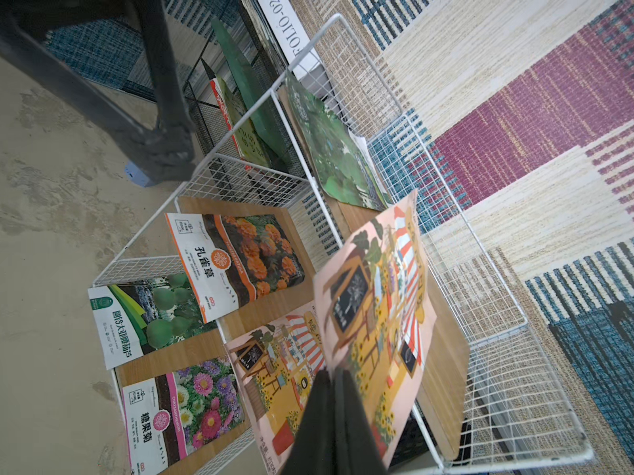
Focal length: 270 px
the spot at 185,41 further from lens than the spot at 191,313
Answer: Yep.
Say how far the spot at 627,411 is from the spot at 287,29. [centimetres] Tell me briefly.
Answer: As the crow flies, the spot at 627,411 to the spot at 287,29 is 72.5 cm.
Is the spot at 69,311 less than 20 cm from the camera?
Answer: Nope.
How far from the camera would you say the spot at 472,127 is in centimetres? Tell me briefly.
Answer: The estimated depth of the spot at 472,127 from the camera is 44.6 cm.
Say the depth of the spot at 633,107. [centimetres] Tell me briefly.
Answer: The range from the camera to the spot at 633,107 is 33.5 cm.
